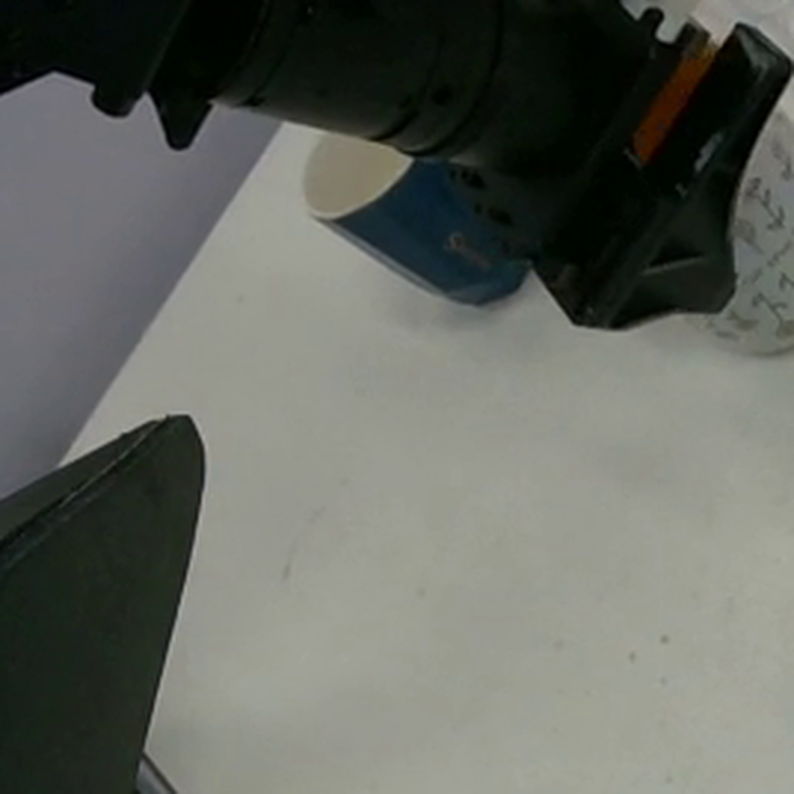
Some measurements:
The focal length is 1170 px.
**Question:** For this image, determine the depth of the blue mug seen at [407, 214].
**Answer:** 0.544 m.

